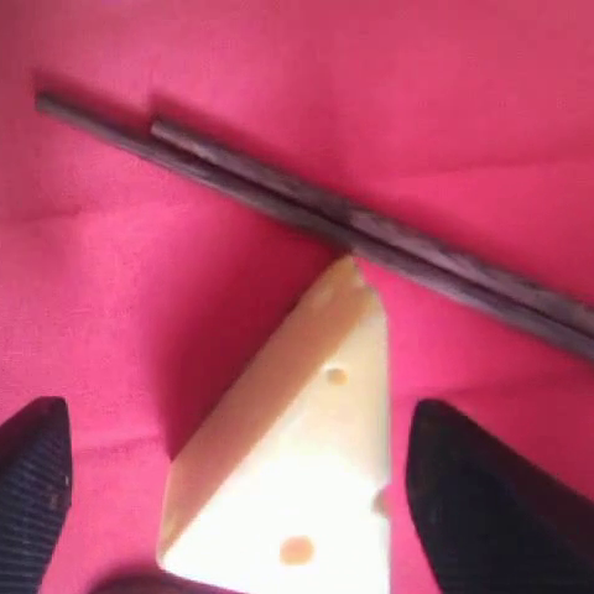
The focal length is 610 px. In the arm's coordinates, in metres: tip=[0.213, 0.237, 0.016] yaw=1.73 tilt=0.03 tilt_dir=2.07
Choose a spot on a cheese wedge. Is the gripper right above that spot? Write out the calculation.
Cheese wedge: pixel (302, 459)
Going straight down, the gripper lands at: (245, 443)
Gap right in the picture: about 0.010 m
Gap up in the picture: about -0.001 m
Picture right, in the arm's axes = (cos(yaw), sin(yaw)) = (cos(1.73), sin(1.73)) = (-0.159, 0.987)
Picture up, in the arm's axes = (-sin(yaw), cos(yaw)) = (-0.987, -0.159)
Move = gap right * picture right + gap up * picture up = 0.010 * (-0.159, 0.987) + (-0.001) * (-0.987, -0.159) = (-0.001, 0.010) m
New position = tip + move = (0.213, 0.237) + (-0.001, 0.010) = (0.212, 0.247) m
Distance to move = sqrt((-0.001)^2 + 0.010^2) = 0.010 m
Lined up (within 0.02 m)? 0.010 < 0.02, so yes
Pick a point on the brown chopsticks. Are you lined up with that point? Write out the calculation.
Brown chopsticks: pixel (339, 222)
Going straight down, the gripper lands at: (245, 443)
Gap right in the picture: about 0.021 m
Gap up in the picture: about 0.037 m
Picture right, in the arm's axes = (cos(yaw), sin(yaw)) = (cos(1.73), sin(1.73)) = (-0.159, 0.987)
Picture up, in the arm's axes = (-sin(yaw), cos(yaw)) = (-0.987, -0.159)
Move = gap right * picture right + gap up * picture up = 0.021 * (-0.159, 0.987) + 0.037 * (-0.987, -0.159) = (-0.040, 0.015) m
New position = tip + move = (0.213, 0.237) + (-0.040, 0.015) = (0.173, 0.252) m
Distance to move = sqrt((-0.040)^2 + 0.015^2) = 0.043 m
Lined up (within 0.02 m)? 0.043 >= 0.02, so no
